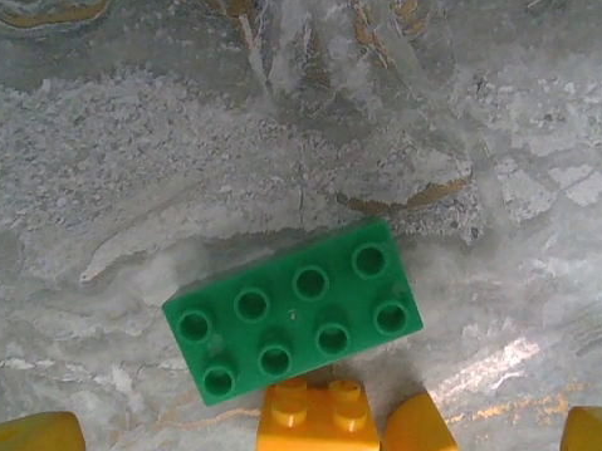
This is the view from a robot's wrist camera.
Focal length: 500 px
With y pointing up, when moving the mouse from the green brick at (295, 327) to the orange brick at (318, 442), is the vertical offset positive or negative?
negative
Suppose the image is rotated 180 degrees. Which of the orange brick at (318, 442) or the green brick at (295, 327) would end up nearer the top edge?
the orange brick
